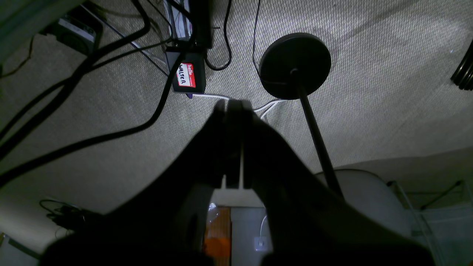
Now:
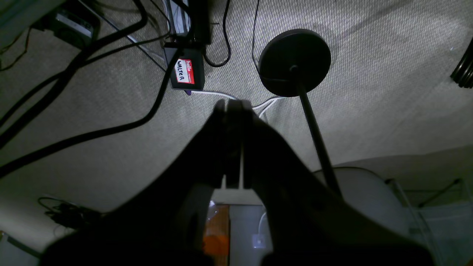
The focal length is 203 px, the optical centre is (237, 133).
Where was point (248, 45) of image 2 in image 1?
[249, 48]
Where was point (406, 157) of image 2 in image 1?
[407, 159]
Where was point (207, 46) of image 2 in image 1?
[208, 50]
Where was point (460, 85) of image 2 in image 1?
[460, 88]
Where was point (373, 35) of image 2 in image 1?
[373, 38]
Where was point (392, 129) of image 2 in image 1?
[393, 132]
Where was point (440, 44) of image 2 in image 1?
[440, 46]
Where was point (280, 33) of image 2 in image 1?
[280, 36]
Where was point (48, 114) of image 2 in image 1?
[50, 118]
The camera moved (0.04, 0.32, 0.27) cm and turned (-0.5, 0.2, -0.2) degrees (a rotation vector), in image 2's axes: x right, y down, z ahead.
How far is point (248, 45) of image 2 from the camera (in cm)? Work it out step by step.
Match in image 1: (249, 48)
Lens distortion: small
Corrected for the turn = (249, 48) rotated by (0.5, -0.2, 0.2) degrees = (249, 46)
Disparity in x = 249 - 248 = 1 px, too small to triangulate
Estimated depth ≈ 52.8 cm
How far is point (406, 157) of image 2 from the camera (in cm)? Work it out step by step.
Match in image 1: (407, 159)
Lens distortion: small
Corrected for the turn = (407, 159) rotated by (0.5, -0.2, 0.2) degrees = (406, 158)
Disparity in y = 158 - 157 = 1 px, too small to triangulate
Estimated depth ≈ 87.6 cm
